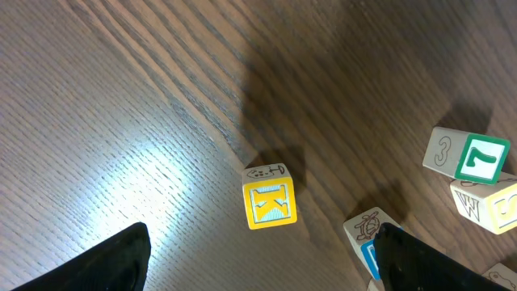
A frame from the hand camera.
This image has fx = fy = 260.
### If a plate must go to the left of both the white cube seen at [361, 226] and the wooden cube seen at [268, 188] in the image, which one must it go beside, the wooden cube seen at [268, 188] or the white cube seen at [361, 226]?
the wooden cube

### Is the white cube seen at [361, 226] closest to the left or right edge of the photo?
right

